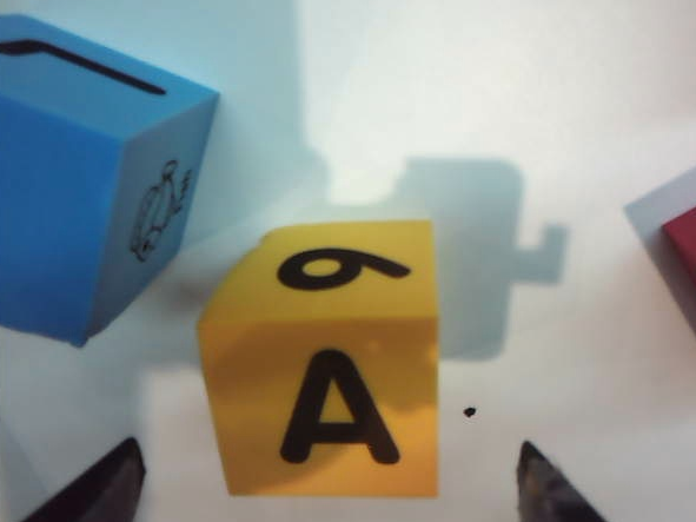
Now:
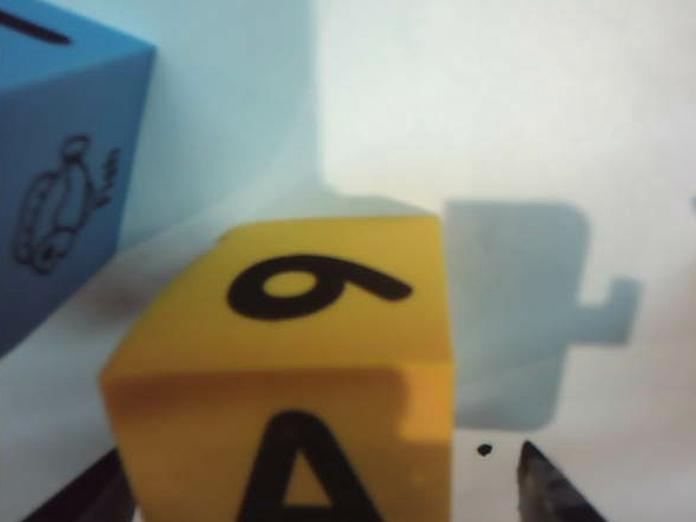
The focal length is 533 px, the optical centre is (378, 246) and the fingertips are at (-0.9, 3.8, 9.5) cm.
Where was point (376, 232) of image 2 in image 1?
[383, 233]
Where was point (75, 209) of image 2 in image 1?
[163, 213]
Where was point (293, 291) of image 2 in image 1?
[325, 272]
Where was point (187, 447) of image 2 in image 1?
[253, 377]
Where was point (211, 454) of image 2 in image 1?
[270, 382]
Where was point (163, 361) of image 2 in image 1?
[238, 316]
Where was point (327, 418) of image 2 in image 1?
[351, 355]
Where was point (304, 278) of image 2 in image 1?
[332, 263]
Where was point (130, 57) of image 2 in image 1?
[204, 102]
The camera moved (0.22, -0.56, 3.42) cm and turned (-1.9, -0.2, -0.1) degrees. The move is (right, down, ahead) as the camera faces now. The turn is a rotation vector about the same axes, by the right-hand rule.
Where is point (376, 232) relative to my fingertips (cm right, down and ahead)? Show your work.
In image 1: (383, 233)
Lens distortion: small
Corrected for the turn = (383, 233) rotated by (1.9, 0.2, 0.1) degrees = (385, 215)
Shift in y = 215 - 232 = -17 px
Pixels from centre = 215 - 246 = -31 px
Depth = (focal length · move down - pixels from centre · move ahead) / shift = (533 · (-0.56) - (-31) · 3.42) / (-17) = (-298.48 - (-106.02)) / (-17) = -192.46 / (-17) = 11.3 cm
Right of the camera = (x - centre x) · depth / focal length = (376 - 378) · 11.3 / 533 = 0.0 cm
Down from the camera = (y - centre y) · depth / focal length = (232 - 246) · 11.3 / 533 = -0.3 cm
From the fingertips = (right, down, depth) - fingertips = (0.0, -0.3, 11.3) - (-0.9, 3.8, 9.5) = (0.9, -4.1, 1.8) cm
Between the fingers? no
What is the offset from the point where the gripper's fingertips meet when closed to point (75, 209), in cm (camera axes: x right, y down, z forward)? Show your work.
In image 1: (163, 213)
Lens distortion: small
Corrected for the turn = (163, 213) rotated by (1.9, 0.2, 0.1) degrees = (165, 195)
Shift in x = 165 - 75 = 90 px
Pixels from centre = 165 - 378 = -213 px
Depth = (focal length · move right - pixels from centre · move ahead) / shift = (533 · 0.22 - (-213) · 3.42) / 90 = (117.26 - (-728.46)) / 90 = 845.72 / 90 = 9.4 cm
Right of the camera = (x - centre x) · depth / focal length = (75 - 378) · 9.4 / 533 = -5.3 cm
Down from the camera = (y - centre y) · depth / focal length = (209 - 246) · 9.4 / 533 = -0.7 cm
From the fingertips = (right, down, depth) - fingertips = (-5.3, -0.7, 9.4) - (-0.9, 3.8, 9.5) = (-4.4, -4.5, -0.1) cm
Between the fingers? no
